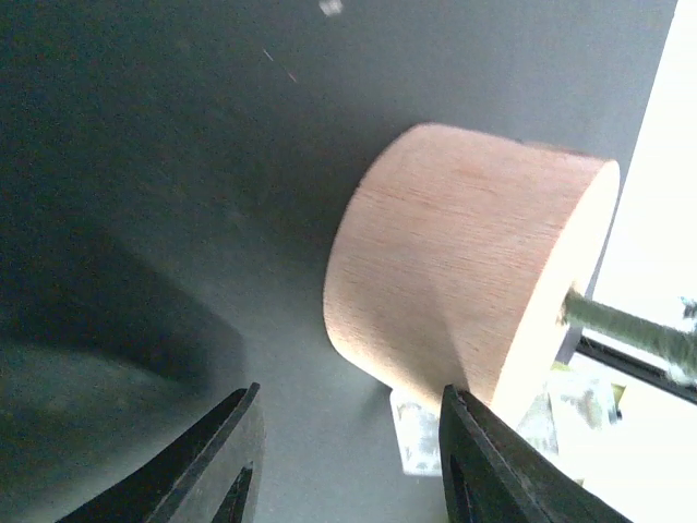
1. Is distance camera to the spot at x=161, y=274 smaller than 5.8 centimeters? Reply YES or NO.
NO
